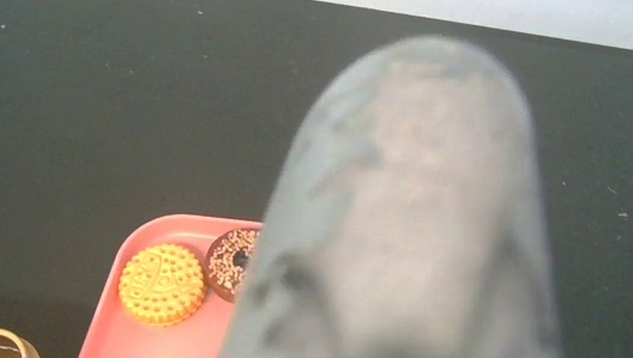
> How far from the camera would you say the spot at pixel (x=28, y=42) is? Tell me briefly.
Maybe 0.436 m.
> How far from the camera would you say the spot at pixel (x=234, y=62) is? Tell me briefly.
Maybe 0.424 m.
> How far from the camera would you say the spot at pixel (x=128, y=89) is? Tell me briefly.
Maybe 0.399 m.
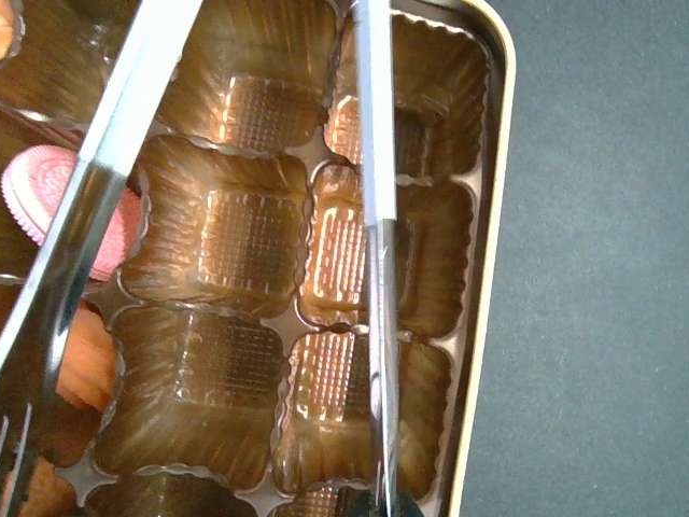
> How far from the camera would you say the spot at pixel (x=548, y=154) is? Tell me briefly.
Maybe 0.171 m.
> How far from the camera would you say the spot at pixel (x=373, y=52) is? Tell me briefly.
Maybe 0.095 m.
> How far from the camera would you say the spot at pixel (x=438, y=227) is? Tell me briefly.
Maybe 0.132 m.
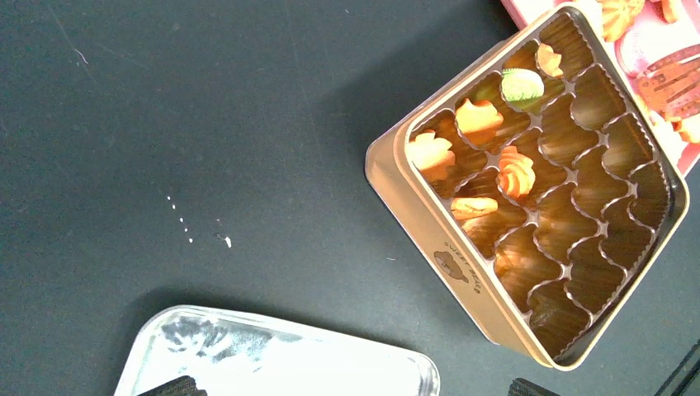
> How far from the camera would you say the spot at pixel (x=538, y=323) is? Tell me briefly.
Maybe 0.244 m.
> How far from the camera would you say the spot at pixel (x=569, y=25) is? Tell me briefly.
Maybe 0.246 m.
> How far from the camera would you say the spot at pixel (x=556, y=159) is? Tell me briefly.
Maybe 0.252 m.
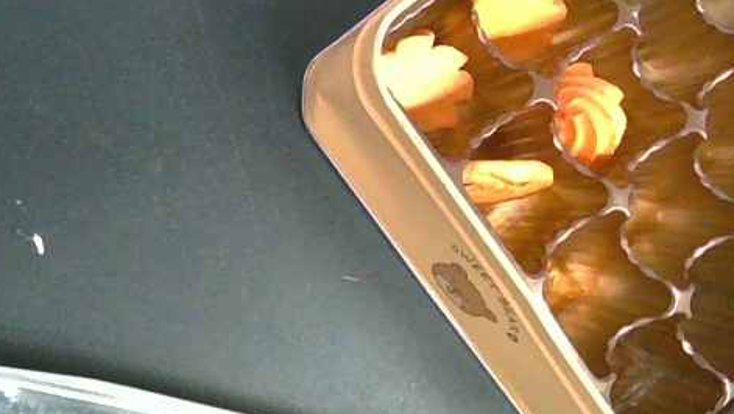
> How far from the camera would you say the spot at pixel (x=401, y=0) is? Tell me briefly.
Maybe 0.192 m.
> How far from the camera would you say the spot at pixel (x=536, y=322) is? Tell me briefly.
Maybe 0.207 m.
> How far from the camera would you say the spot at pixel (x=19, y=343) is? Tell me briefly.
Maybe 0.194 m.
